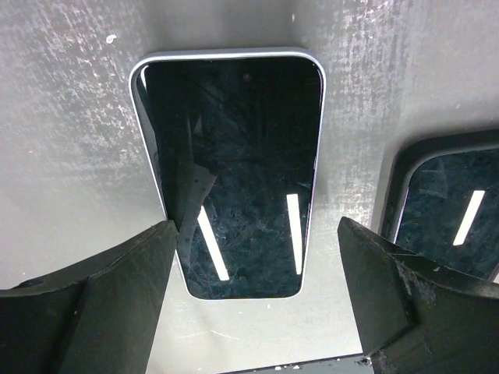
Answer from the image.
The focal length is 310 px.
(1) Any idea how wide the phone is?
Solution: 0.07 m
